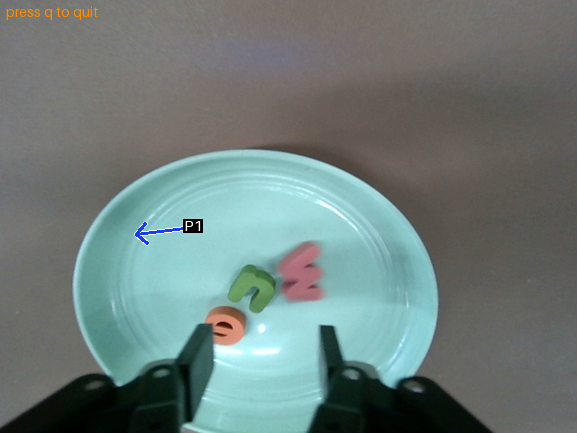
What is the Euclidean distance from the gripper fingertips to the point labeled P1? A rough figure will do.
9 cm
